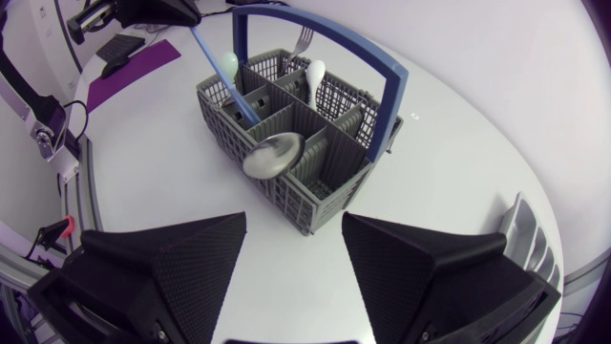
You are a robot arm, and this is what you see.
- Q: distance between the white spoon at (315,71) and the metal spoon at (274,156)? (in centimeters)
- 18.4 centimeters.
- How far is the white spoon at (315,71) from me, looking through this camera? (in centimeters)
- 27.3 centimeters.
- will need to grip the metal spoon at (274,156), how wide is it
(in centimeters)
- 2.6 centimeters.
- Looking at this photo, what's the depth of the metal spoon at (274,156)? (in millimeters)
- 137 millimeters.
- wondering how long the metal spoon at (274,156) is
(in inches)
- 1.8 inches.
